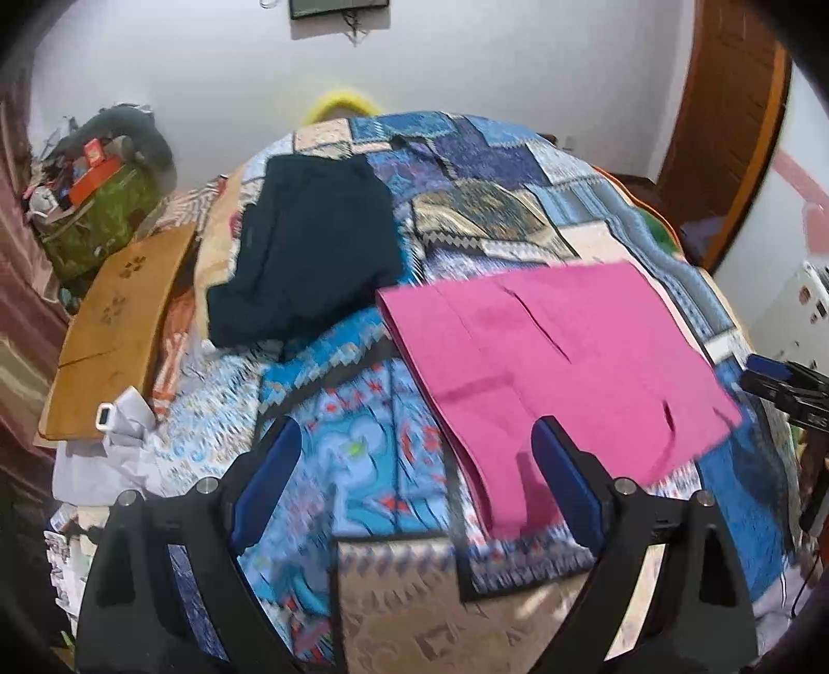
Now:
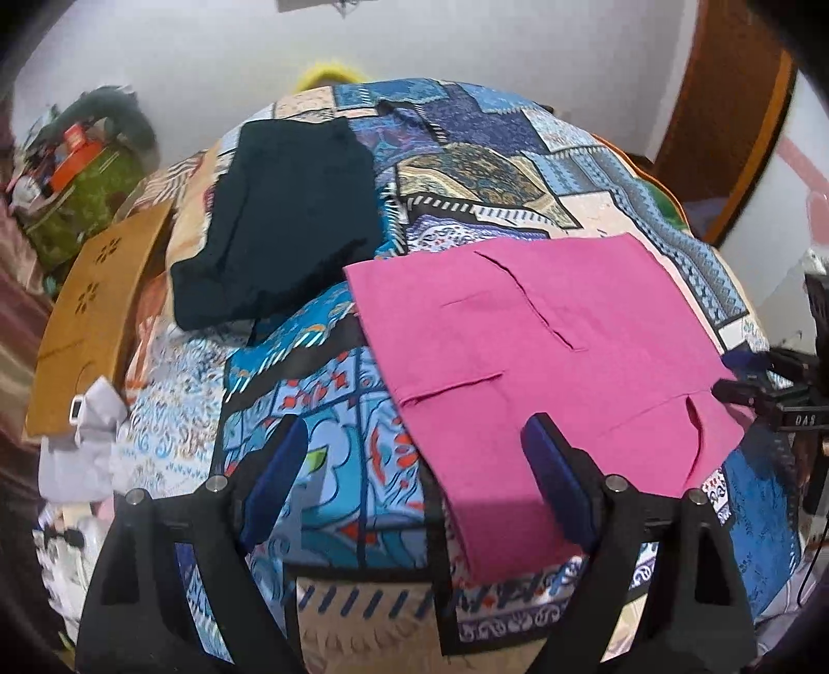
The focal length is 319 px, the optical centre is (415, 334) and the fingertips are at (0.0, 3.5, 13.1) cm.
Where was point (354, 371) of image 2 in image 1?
[387, 378]
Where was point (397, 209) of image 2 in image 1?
[414, 244]
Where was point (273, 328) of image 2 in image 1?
[301, 348]
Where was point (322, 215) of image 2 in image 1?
[347, 247]
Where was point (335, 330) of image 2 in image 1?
[367, 347]
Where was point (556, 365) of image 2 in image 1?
[557, 374]
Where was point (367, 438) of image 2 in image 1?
[399, 429]
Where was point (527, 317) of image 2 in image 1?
[534, 335]
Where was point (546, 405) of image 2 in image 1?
[550, 408]
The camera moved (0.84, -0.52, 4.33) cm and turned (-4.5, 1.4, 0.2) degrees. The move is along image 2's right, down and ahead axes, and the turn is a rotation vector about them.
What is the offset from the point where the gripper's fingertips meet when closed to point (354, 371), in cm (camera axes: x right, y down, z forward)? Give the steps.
Same point in image 1: (387, 378)
Lens distortion: small
Without the rotation = (387, 378) rotated by (4.5, -1.4, -0.2) degrees = (379, 353)
Shift in x = 379 - 354 = 25 px
Pixels from centre = 379 - 415 = -36 px
Depth = (focal length * move right - pixels from centre * move ahead) / shift = (319 * 0.84 - (-36) * 4.33) / 25 = (267.96 - (-155.88)) / 25 = 423.84 / 25 = 17.0 cm
Right of the camera = (x - centre x) * depth / focal length = (354 - 415) * 17.0 / 319 = -3.3 cm
Down from the camera = (y - centre y) * depth / focal length = (371 - 334) * 17.0 / 319 = 2.0 cm
From the fingertips = (right, down, depth) - fingertips = (-3.3, 2.0, 17.0) - (0.0, 3.5, 13.1) = (-3.3, -1.5, 3.9) cm
Between the fingers? no
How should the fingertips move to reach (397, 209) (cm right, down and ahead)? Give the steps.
Same point in image 1: (414, 244)
Lens distortion: small
Without the rotation = (414, 244) rotated by (4.5, -1.4, -0.2) degrees = (406, 216)
Shift in x = 406 - 397 = 9 px, too small to triangulate
Depth ~ 31.9 cm
Right of the camera ~ -1.9 cm
Down from the camera ~ -13.2 cm
From the fingertips = (right, down, depth) - fingertips = (-1.9, -13.2, 31.9) - (0.0, 3.5, 13.1) = (-1.9, -16.7, 18.8) cm
Between the fingers? no
